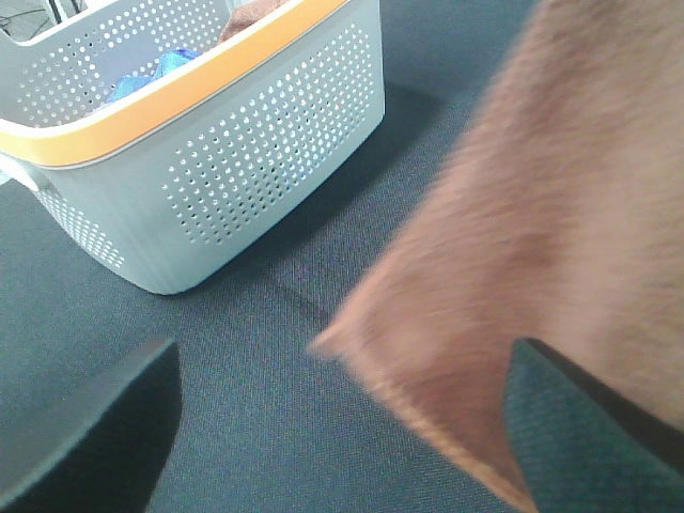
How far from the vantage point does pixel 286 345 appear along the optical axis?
1.417 feet

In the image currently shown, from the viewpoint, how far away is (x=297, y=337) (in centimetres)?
43.6

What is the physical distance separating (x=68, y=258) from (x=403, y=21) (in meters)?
0.553

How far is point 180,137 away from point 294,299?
165 mm

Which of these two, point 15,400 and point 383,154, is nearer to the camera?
point 15,400

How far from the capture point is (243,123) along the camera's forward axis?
0.430m

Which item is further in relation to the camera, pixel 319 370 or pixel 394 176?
pixel 394 176

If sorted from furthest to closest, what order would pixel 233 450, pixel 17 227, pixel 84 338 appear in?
pixel 17 227, pixel 84 338, pixel 233 450

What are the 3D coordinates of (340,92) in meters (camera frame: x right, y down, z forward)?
(-0.002, -0.141, 0.517)

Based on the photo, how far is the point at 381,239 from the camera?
498mm

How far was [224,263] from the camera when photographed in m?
0.493

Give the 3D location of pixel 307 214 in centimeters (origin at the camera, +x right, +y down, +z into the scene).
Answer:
(-3.5, -2.4, 53.5)

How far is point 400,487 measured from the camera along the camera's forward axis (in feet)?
1.139

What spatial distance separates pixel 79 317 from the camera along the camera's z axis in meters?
0.482

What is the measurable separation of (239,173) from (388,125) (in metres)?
0.229

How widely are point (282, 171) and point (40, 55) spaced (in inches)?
10.63

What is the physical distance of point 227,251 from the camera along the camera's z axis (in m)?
0.486

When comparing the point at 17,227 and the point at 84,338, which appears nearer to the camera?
the point at 84,338

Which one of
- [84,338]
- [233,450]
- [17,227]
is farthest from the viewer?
[17,227]

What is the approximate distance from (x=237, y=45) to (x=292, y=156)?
132 mm

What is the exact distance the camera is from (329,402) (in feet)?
1.293

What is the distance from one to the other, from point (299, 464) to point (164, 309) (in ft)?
0.628

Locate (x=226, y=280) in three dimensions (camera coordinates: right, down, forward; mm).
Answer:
(-106, 39, 489)
